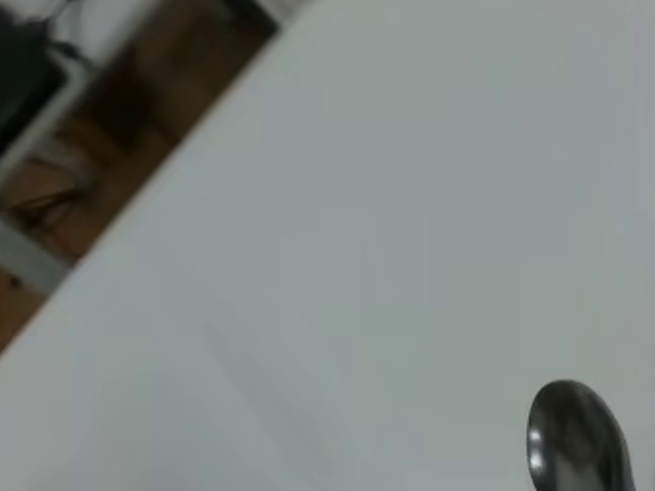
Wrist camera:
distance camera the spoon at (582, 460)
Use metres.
About 0.200 m.
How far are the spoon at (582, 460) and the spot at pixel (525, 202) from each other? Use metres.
About 0.427 m.
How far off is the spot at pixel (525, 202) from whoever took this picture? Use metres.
About 0.619 m.
